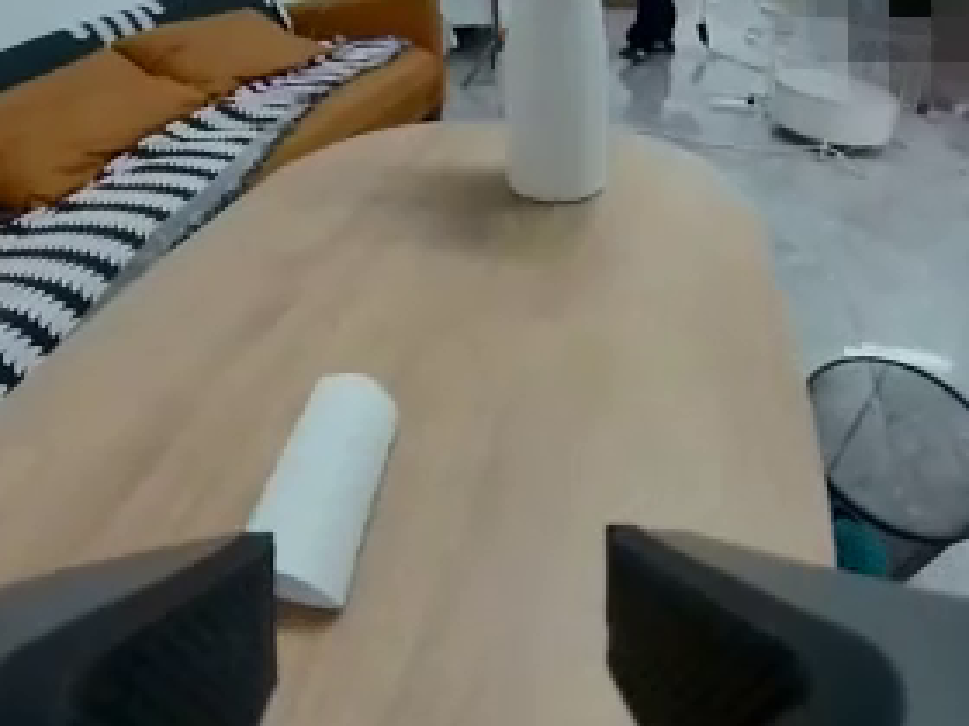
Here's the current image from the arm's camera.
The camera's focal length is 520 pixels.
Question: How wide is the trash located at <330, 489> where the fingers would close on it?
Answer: Approximately 4.5 cm

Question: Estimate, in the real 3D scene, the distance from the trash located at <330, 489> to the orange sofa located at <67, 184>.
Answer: Approximately 88.9 cm

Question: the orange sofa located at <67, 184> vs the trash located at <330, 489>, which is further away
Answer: The orange sofa

